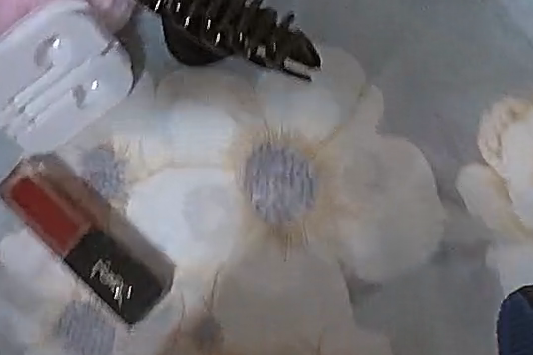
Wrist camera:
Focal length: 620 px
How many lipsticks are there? There is one lipstick.
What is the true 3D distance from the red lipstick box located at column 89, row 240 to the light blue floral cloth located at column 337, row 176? 10.3 centimetres
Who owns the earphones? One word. Unknown
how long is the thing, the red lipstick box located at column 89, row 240 8.2 centimetres
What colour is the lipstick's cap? The cap is black.
